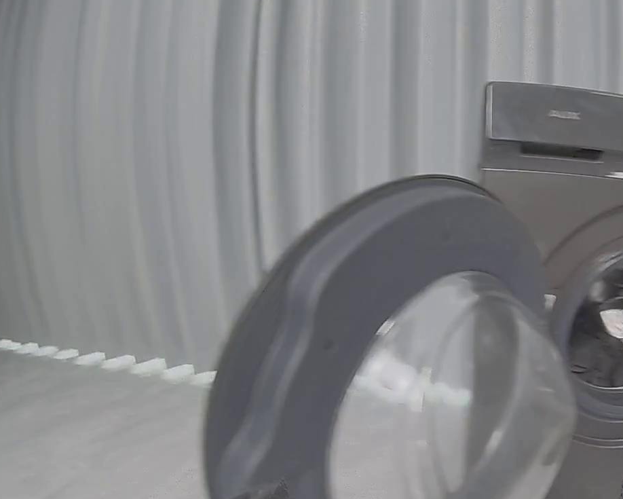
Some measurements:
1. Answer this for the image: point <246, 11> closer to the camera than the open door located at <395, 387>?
no
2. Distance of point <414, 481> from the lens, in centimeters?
about 21.5 cm
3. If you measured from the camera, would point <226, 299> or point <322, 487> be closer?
point <322, 487>
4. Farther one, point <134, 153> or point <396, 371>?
point <134, 153>
